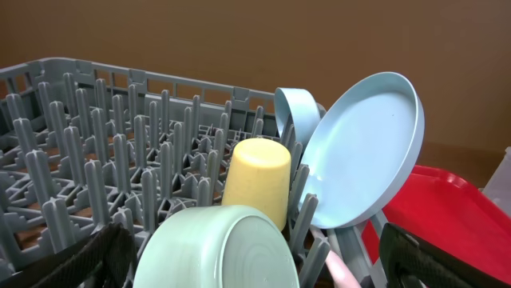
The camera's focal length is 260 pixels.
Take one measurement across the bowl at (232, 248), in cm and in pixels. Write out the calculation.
Actual size: about 10.1 cm
Edge pixels: (145, 246), (288, 246)
Size in the image = 288 - 145 = 143 px
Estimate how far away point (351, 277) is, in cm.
23.0
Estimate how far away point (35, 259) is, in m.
0.238
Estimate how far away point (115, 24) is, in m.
0.529
